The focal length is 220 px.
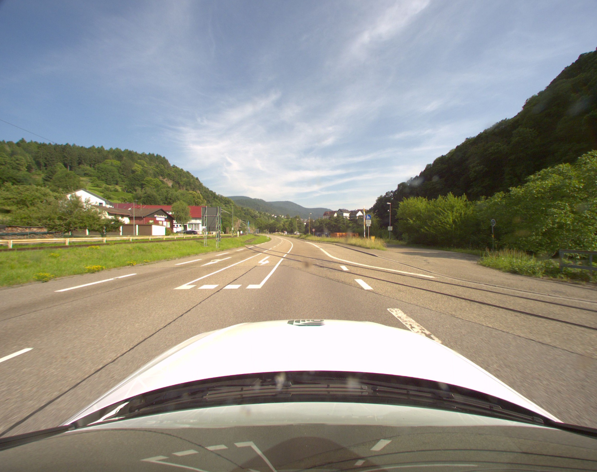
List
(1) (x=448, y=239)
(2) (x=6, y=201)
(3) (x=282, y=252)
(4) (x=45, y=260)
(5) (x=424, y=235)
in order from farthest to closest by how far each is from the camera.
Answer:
(2) (x=6, y=201)
(5) (x=424, y=235)
(1) (x=448, y=239)
(3) (x=282, y=252)
(4) (x=45, y=260)

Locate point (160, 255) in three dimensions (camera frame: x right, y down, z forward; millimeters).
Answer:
(-9667, 1398, 15148)

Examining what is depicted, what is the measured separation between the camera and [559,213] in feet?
39.1

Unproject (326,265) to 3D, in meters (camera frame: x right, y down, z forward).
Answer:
(1.18, 1.48, 10.88)

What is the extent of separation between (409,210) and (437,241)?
5265mm

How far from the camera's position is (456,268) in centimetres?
954

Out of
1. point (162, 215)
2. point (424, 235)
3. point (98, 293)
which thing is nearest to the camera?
point (98, 293)

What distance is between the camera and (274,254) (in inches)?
694

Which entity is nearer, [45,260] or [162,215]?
[45,260]

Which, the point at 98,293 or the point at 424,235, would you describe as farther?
the point at 424,235

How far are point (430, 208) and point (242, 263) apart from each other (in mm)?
28634

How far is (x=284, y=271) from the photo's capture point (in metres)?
8.86

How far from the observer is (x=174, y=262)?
519 inches

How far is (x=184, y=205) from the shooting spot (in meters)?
71.8

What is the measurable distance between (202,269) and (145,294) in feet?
14.3

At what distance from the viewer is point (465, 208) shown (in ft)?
88.8

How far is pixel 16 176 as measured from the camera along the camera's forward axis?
77869mm

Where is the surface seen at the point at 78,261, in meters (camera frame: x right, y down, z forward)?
(-10.41, 1.25, 10.37)

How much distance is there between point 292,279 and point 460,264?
8.24 meters

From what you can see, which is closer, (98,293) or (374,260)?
(98,293)

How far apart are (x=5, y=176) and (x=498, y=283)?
432ft

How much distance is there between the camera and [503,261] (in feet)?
34.1

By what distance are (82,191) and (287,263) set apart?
8075 cm
